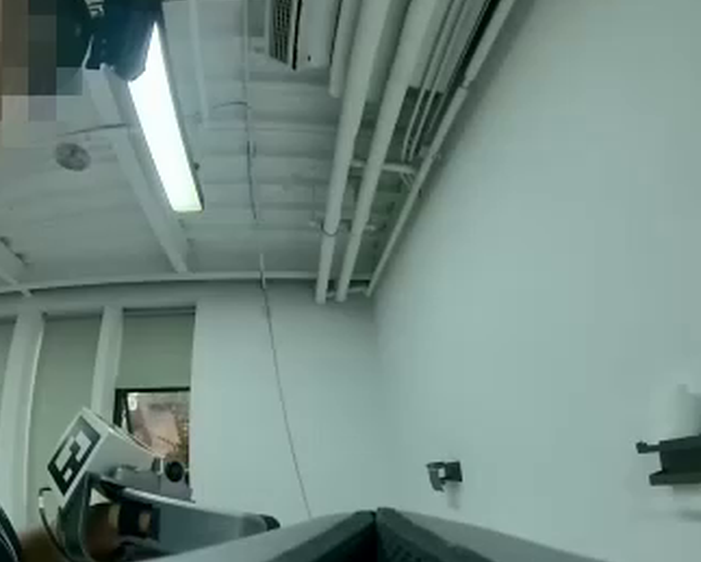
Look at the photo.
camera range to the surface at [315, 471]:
212 centimeters
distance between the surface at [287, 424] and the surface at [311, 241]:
148 centimeters
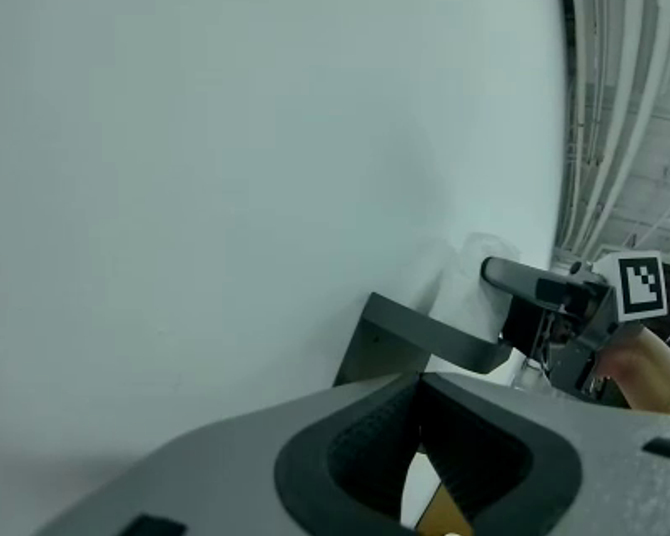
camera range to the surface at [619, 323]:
12 centimeters
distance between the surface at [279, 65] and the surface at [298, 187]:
6 centimeters
